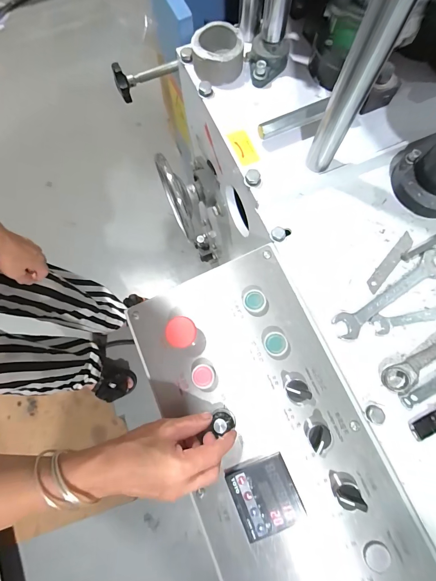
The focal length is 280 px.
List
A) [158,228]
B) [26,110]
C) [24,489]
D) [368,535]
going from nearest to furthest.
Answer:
[24,489]
[368,535]
[158,228]
[26,110]

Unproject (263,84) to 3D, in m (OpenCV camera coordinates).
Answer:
(0.071, -0.319, 0.432)

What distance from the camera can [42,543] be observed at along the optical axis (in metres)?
0.99

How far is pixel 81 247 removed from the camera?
118.9 centimetres

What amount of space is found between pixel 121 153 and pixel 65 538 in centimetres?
156.4

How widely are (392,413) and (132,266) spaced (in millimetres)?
1043

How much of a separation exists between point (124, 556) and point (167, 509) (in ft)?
0.68

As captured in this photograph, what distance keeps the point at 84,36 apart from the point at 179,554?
2.42m

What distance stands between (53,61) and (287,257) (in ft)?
6.25

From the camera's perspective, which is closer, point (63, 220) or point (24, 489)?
point (24, 489)

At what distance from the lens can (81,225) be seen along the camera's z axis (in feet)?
4.01

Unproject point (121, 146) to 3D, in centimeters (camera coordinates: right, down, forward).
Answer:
(-45.4, -67.7, 131.9)

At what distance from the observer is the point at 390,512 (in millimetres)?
304

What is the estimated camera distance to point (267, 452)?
33.2 centimetres

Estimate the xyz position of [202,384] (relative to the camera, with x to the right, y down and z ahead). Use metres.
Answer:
(-0.019, 0.117, 0.348)

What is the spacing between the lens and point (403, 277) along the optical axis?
367 millimetres

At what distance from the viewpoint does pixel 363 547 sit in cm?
30.3

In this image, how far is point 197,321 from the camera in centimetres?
38.1

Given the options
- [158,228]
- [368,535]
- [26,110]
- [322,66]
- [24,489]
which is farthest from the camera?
[26,110]

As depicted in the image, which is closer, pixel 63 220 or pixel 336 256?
pixel 336 256

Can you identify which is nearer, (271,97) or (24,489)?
(24,489)

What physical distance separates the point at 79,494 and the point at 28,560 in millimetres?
1129

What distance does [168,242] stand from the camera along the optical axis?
1.16 meters
